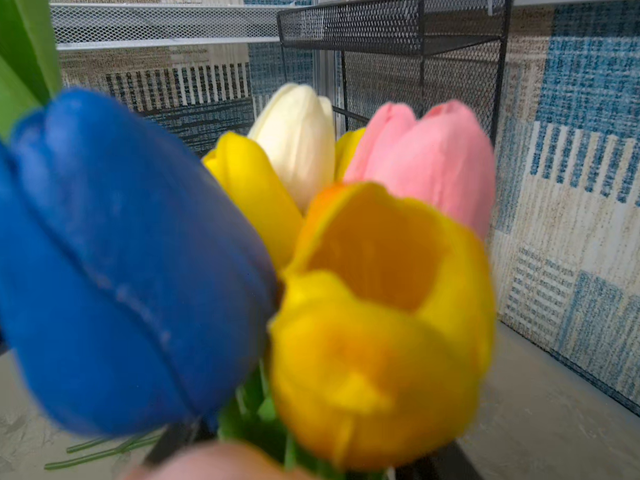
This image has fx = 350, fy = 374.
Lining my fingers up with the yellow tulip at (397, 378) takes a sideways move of 1.5 cm to the right.
